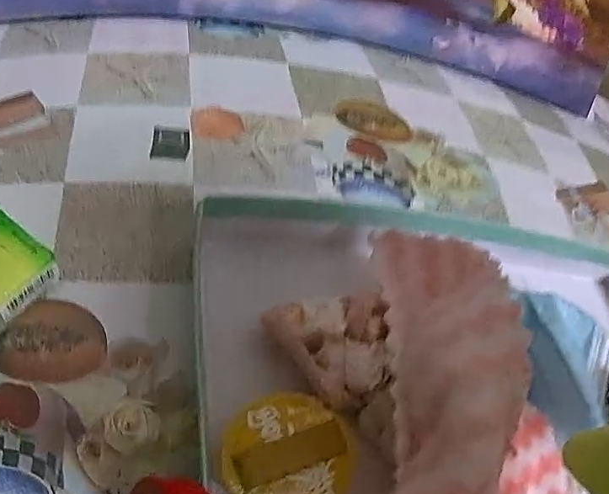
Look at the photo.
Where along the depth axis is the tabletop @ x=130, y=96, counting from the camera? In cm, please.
29.6
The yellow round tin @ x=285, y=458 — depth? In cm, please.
17.4
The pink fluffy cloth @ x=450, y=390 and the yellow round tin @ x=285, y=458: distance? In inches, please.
2.5
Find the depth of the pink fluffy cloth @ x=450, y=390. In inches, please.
6.3
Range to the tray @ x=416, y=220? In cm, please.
26.1
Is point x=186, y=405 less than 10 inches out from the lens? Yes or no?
Yes
